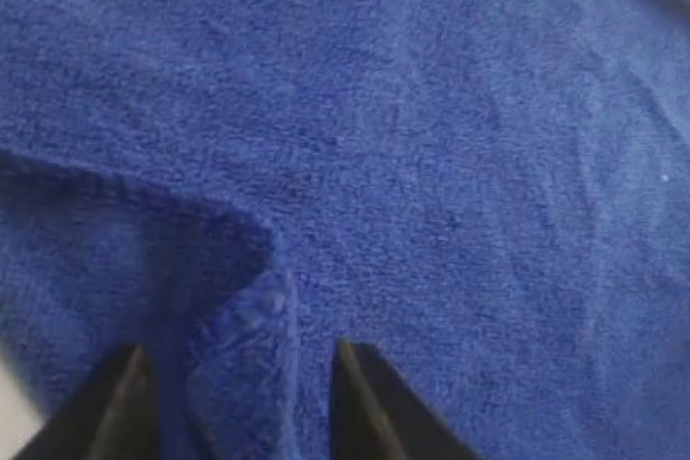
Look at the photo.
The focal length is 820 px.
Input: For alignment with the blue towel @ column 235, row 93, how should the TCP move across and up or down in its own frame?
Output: Shift 0.1 centimetres left and 3.2 centimetres up.
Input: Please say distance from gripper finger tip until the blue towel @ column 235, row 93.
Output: 6.3 centimetres from the fingertips.
